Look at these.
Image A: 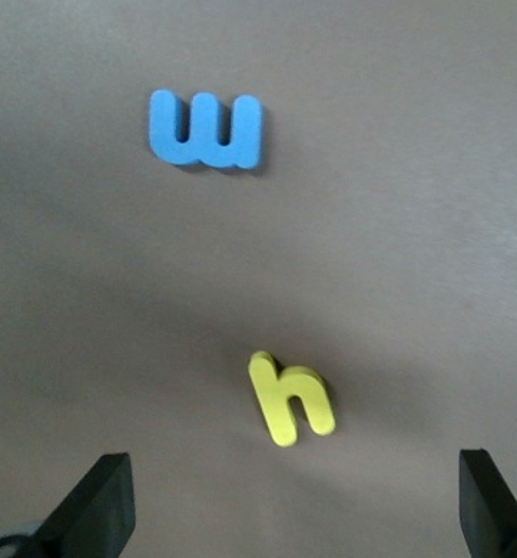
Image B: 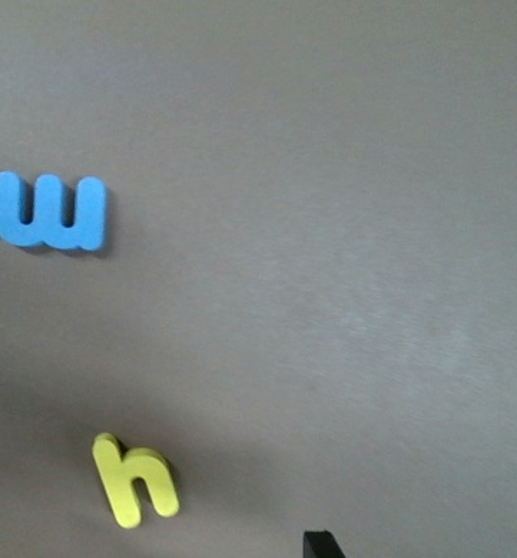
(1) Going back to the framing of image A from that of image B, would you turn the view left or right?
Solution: left
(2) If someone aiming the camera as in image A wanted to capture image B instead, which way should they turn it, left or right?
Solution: right
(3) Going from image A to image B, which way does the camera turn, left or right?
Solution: right
